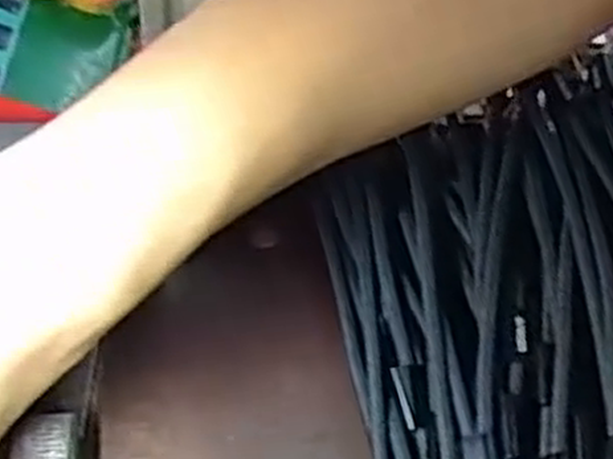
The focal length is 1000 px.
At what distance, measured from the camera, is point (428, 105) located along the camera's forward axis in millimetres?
281

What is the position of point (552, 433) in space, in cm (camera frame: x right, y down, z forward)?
(6.2, 5.1, 24.9)

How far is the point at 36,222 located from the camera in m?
0.244

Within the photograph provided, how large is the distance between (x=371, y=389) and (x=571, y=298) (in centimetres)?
6.2

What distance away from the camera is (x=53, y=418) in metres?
0.261

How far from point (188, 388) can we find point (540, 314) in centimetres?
10.3

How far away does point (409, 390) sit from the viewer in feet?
0.897

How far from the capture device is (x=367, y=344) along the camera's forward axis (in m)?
0.289

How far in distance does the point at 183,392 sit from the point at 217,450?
0.023 meters

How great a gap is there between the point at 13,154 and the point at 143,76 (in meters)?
0.038

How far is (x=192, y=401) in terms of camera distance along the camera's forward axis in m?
0.289

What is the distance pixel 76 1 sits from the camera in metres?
0.514

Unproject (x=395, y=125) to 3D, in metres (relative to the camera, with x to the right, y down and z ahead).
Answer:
(0.025, -0.030, 0.282)

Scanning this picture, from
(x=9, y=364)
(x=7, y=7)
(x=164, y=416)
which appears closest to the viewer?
(x=9, y=364)

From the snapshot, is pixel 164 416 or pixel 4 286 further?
pixel 164 416

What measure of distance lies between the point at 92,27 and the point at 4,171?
0.288 metres

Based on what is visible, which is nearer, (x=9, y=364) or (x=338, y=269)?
(x=9, y=364)

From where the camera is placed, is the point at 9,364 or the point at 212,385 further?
the point at 212,385

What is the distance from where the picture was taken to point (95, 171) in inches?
9.65

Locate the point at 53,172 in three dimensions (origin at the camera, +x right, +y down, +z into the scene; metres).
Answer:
(-0.062, -0.014, 0.247)

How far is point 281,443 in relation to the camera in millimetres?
279

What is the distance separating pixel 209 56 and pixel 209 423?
0.103 meters

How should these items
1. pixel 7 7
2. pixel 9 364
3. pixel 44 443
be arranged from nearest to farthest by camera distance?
pixel 9 364 < pixel 44 443 < pixel 7 7
